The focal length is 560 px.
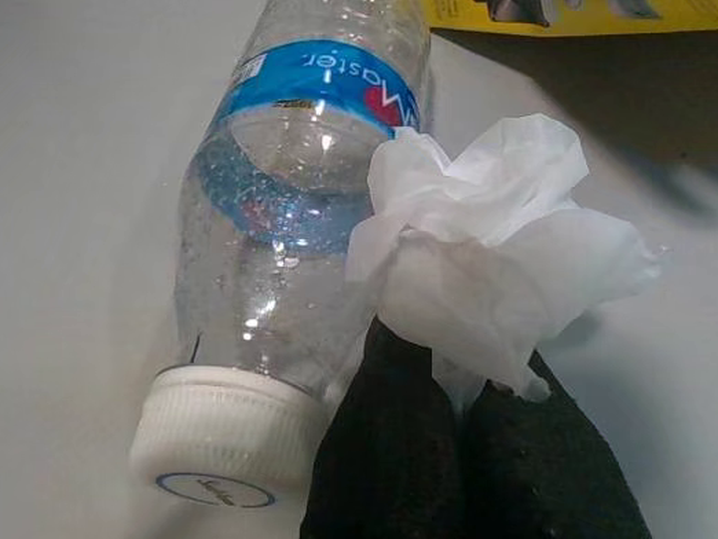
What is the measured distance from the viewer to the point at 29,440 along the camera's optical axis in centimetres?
14.9

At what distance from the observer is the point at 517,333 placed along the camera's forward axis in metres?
0.069

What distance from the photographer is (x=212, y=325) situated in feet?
0.327

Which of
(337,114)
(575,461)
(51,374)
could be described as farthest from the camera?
(51,374)

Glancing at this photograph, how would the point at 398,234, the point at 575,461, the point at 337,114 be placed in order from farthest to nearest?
the point at 337,114
the point at 398,234
the point at 575,461

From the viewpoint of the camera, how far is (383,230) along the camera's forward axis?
85mm

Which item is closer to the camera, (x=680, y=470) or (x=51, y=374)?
(x=680, y=470)

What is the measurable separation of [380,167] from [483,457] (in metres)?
0.052

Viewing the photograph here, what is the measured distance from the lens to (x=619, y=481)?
0.199 feet

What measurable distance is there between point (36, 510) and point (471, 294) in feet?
0.404

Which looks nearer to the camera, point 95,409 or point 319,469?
point 319,469

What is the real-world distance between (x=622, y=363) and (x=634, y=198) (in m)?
0.046

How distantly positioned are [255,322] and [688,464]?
0.083 metres

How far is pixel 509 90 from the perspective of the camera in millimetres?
172

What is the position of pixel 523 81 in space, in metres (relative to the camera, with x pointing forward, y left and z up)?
(0.172, -0.051, 0.058)

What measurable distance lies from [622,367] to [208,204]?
3.61 inches

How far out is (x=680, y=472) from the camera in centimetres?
9.9

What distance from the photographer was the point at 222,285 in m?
0.104

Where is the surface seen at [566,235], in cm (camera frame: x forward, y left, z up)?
(7.0, -2.6, 0.4)

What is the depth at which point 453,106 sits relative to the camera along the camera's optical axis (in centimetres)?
17.6

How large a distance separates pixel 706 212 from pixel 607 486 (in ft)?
0.318

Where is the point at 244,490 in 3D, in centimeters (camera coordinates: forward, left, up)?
(9.4, 1.9, -3.7)

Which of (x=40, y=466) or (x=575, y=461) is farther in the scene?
(x=40, y=466)
